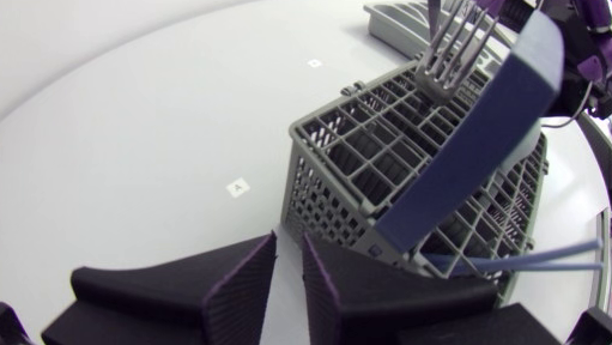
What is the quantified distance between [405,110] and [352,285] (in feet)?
0.47

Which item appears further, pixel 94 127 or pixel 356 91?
pixel 94 127

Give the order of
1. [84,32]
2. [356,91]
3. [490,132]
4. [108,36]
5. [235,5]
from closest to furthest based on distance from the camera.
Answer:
[490,132] < [356,91] < [84,32] < [108,36] < [235,5]

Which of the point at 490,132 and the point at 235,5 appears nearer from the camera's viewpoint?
the point at 490,132

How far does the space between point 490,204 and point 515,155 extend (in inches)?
1.69

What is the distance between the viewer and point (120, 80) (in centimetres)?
31.0

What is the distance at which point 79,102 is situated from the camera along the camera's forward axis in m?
0.28

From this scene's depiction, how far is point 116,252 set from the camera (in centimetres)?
19.0

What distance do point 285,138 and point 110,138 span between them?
0.681 feet

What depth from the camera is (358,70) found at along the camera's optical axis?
1.289 feet

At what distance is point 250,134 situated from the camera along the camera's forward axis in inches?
11.30

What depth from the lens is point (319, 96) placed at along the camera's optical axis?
340 mm

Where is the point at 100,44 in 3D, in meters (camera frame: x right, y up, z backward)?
(-0.365, 0.226, -0.339)

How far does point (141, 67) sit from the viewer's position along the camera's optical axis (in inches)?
12.99

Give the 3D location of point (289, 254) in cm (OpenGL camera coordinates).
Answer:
(-1.4, -6.9, -22.1)

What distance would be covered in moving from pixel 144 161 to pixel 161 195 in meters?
0.05

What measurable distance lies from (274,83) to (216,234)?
0.21 metres

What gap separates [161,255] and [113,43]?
0.41 m

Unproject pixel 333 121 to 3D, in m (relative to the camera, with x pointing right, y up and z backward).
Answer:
(0.016, 0.029, -0.152)

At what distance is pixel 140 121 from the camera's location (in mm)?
274

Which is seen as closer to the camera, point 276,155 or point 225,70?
point 276,155

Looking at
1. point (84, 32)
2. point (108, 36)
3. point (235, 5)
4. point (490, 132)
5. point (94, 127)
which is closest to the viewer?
point (490, 132)

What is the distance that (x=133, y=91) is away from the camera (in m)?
0.30
